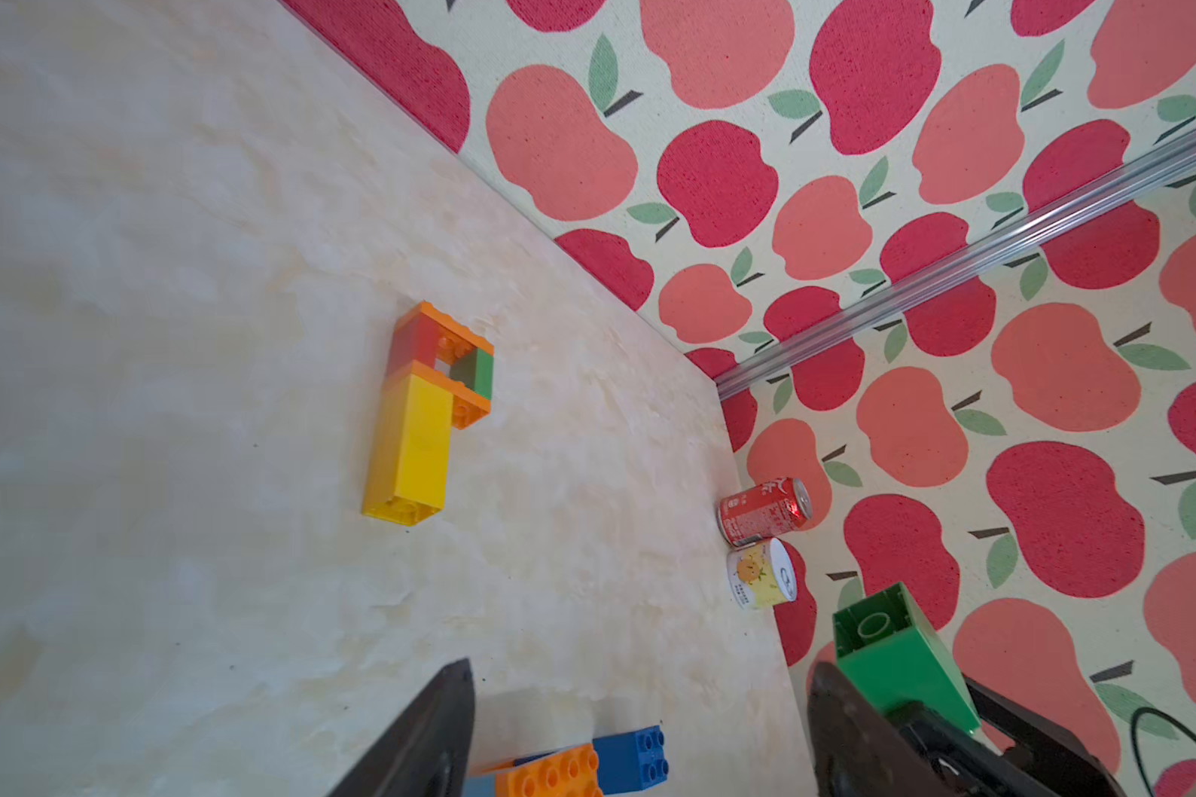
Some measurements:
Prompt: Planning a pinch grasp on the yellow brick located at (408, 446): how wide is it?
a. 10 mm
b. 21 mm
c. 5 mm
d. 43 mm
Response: d

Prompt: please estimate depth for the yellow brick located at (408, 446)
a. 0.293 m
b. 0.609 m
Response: a

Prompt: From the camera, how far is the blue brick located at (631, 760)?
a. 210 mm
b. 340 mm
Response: b

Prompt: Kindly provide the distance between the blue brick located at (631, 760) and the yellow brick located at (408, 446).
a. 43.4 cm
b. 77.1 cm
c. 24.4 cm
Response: c

